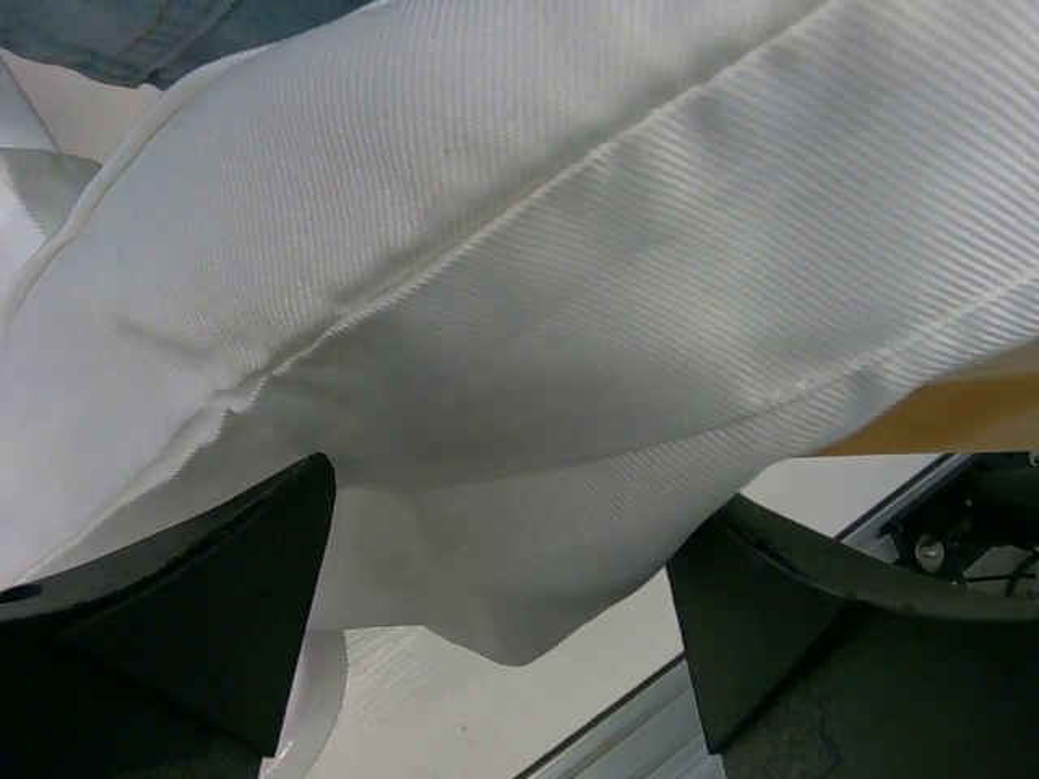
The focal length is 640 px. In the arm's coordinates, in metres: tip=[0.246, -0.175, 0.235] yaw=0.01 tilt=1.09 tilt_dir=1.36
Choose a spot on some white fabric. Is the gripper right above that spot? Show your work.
White fabric: at (520, 294)
Spot straight below the gripper: (494, 470)
Gap right in the picture ≈ -0.016 m (as if seen from straight overhead; perspective puts the point's pixel right of the landing spot)
Gap up in the picture ≈ 0.024 m
Picture right, in the arm's axes = (cos(yaw), sin(yaw)) = (cos(0.01), sin(0.01)) = (1.000, 0.010)
Picture up, in the arm's axes = (-sin(yaw), cos(yaw)) = (-0.010, 1.000)
Move = gap right × picture right + gap up × picture up = -0.016 × (1.000, 0.010) + 0.024 × (-0.010, 1.000) = (-0.016, 0.024) m
Goal = tip + move = (0.246, -0.175) + (-0.016, 0.024) = (0.230, -0.151) m
Distance to move = √((-0.016)² + 0.024²) = 0.029 m
Lined up (within 0.02 m)? 0.029 ≥ 0.02, so no
